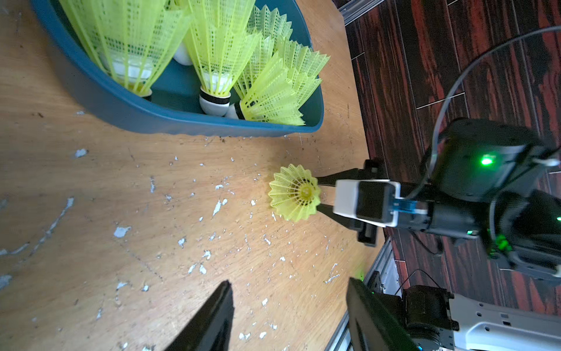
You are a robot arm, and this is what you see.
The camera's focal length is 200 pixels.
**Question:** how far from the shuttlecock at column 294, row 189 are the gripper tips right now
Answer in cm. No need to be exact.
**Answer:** 17 cm.

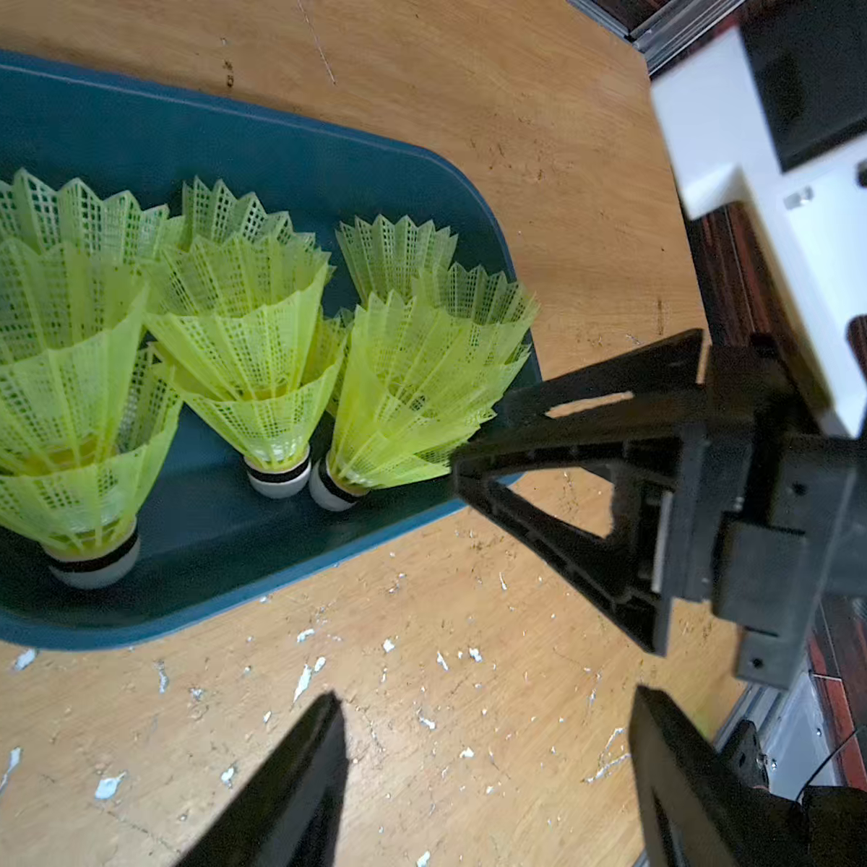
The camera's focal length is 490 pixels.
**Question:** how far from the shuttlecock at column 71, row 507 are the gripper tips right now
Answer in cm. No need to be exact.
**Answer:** 12 cm.

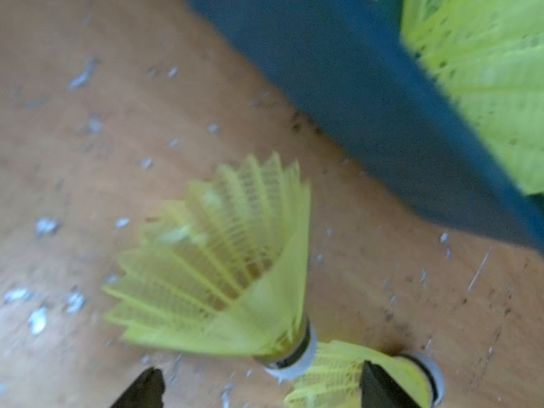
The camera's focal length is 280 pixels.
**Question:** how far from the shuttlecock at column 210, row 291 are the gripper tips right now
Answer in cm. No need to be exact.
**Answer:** 4 cm.

